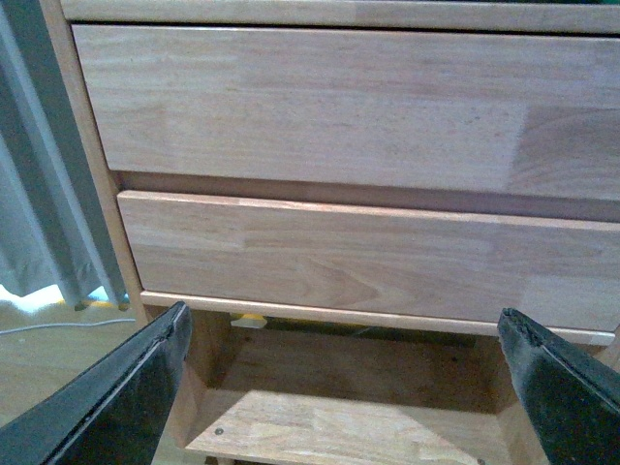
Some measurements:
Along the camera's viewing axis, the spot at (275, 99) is 328 millimeters out.
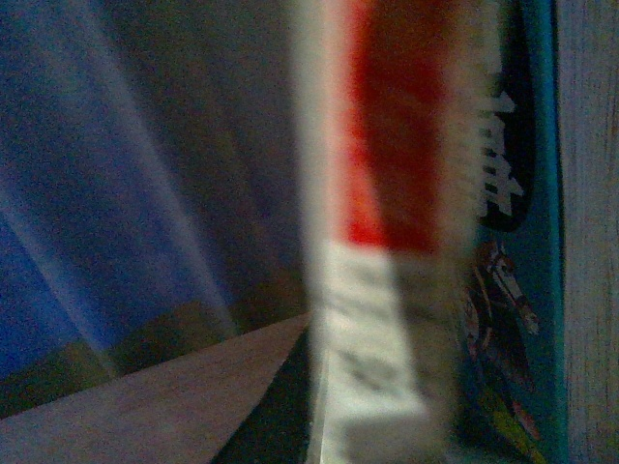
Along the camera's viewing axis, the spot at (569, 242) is 93 millimeters out.
